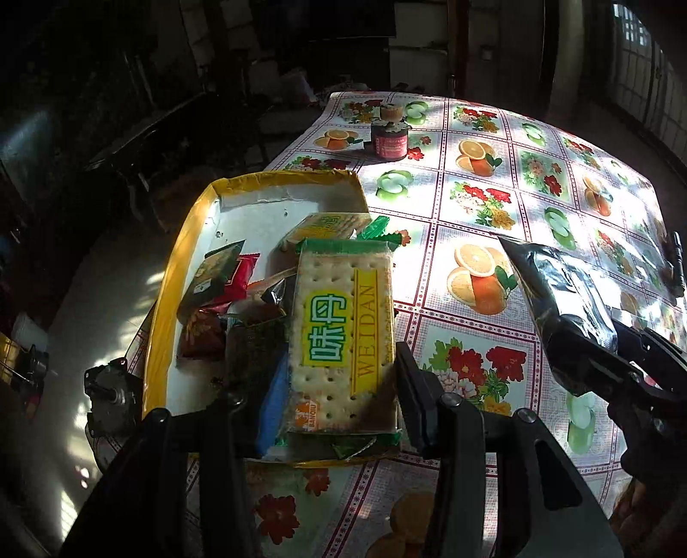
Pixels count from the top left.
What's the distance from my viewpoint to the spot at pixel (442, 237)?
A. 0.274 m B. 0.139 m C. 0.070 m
A.
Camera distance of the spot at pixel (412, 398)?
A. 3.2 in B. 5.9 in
A.
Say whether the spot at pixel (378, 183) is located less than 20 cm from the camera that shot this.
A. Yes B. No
B.
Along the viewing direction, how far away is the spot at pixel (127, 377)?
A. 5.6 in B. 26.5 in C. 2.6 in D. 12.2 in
A.
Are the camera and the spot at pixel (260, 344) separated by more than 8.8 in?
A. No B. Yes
A.
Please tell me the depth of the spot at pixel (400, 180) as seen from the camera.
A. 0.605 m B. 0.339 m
B.
